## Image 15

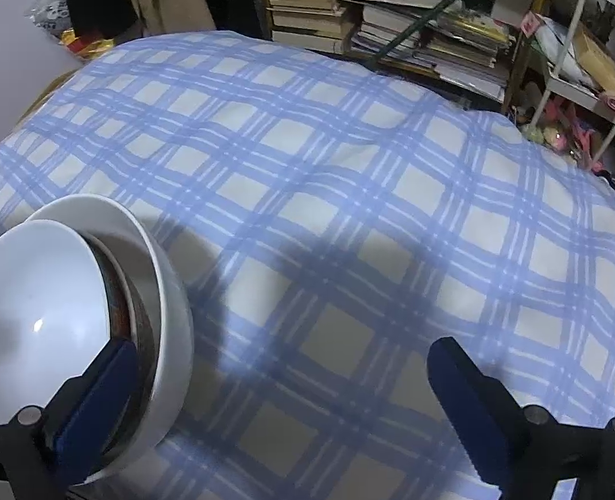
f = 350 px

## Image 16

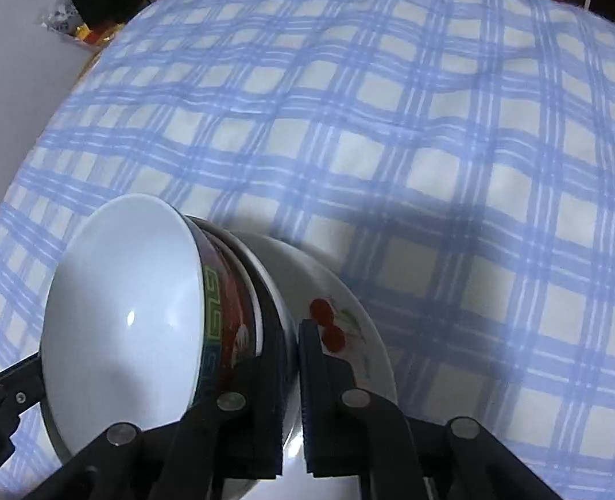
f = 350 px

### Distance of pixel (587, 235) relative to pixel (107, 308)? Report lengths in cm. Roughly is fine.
27 cm

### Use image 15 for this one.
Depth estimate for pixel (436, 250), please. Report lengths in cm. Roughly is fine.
20 cm

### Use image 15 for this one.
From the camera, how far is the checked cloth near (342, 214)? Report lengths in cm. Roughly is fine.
20 cm

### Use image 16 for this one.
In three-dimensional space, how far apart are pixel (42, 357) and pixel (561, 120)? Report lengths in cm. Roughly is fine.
33 cm

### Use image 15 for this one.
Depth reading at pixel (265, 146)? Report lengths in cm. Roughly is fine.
23 cm

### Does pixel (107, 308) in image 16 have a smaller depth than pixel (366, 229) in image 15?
Yes

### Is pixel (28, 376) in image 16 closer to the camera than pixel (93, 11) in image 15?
Yes

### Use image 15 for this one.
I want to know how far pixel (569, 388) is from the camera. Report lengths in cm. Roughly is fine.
14 cm

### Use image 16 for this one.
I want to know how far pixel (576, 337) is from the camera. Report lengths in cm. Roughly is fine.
15 cm

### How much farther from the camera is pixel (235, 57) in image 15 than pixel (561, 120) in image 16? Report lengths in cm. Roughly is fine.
12 cm

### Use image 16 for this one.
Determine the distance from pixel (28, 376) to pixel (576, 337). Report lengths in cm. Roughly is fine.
28 cm

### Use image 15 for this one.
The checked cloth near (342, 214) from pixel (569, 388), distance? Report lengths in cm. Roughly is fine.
17 cm

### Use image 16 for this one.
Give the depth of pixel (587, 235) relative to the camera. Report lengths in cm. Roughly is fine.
16 cm

